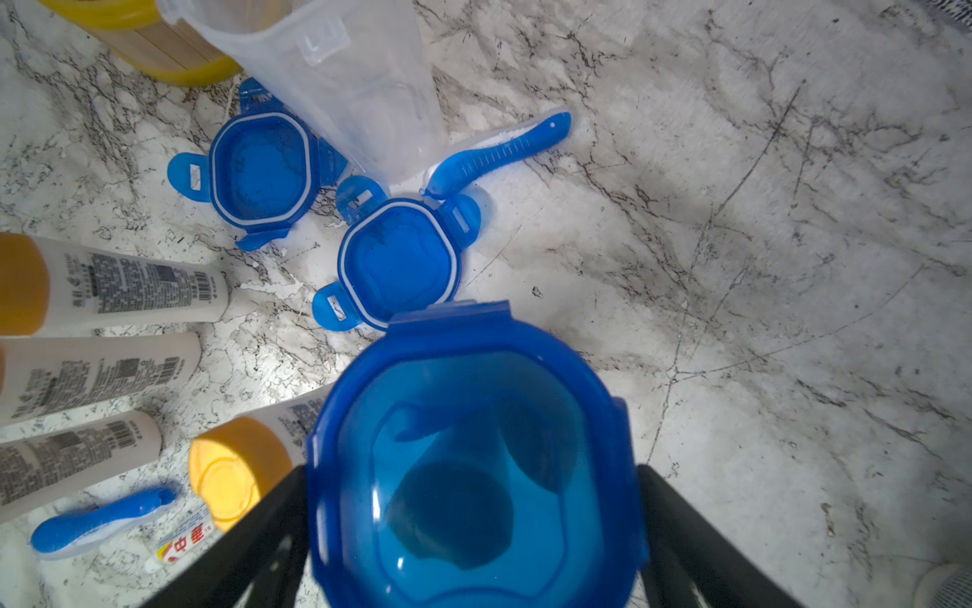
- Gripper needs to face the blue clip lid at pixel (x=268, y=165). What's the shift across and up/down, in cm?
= 15.6 left; 5.5 up
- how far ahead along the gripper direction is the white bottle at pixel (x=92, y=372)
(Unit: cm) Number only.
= 8.3
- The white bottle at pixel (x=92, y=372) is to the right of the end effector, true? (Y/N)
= N
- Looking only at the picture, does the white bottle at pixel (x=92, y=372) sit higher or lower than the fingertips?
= higher
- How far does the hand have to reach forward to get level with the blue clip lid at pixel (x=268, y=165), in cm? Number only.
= 20.4
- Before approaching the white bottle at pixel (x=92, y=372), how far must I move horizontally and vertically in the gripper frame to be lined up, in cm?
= 20.9 left; 3.1 down
